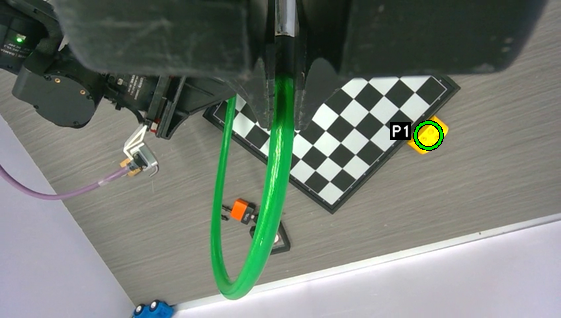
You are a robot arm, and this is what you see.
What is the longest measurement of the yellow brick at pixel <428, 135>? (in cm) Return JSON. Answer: {"result_cm": 6.2}
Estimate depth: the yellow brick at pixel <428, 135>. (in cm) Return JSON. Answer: {"result_cm": 47.7}
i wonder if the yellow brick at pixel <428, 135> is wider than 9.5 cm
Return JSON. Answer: {"result": false}
